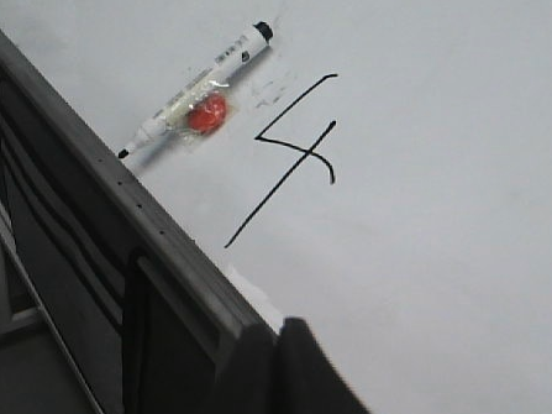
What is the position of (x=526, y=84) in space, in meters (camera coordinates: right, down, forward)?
(0.129, -0.063, 0.312)

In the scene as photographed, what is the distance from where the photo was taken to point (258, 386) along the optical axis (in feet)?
0.286

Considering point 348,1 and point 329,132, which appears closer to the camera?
point 329,132

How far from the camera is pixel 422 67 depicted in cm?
34.6

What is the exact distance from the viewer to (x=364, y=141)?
1.120ft

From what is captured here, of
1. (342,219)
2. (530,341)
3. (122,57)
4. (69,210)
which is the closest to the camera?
(530,341)

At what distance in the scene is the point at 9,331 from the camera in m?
1.361

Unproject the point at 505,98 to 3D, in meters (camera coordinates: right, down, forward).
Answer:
(0.119, -0.056, 0.314)

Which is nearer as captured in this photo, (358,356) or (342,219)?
(358,356)

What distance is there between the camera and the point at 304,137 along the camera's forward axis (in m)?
0.363

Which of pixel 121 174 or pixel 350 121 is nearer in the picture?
pixel 350 121

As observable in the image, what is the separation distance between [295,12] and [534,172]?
0.669 ft

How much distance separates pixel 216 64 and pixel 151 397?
34.0 centimetres

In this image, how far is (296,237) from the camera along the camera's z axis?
0.334 meters

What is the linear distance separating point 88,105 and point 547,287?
36.4cm

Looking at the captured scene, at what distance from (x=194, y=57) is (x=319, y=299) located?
222 millimetres

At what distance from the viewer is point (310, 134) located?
0.362m

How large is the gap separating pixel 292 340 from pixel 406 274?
8.02 inches

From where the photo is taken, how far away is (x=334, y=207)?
1.087ft

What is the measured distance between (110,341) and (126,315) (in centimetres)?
9.6

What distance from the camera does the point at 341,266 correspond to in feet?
1.030

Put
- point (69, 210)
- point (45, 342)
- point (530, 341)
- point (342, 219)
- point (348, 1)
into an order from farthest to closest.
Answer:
1. point (45, 342)
2. point (69, 210)
3. point (348, 1)
4. point (342, 219)
5. point (530, 341)

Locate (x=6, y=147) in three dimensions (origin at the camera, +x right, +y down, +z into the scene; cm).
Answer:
(-31.6, -7.0, 71.4)
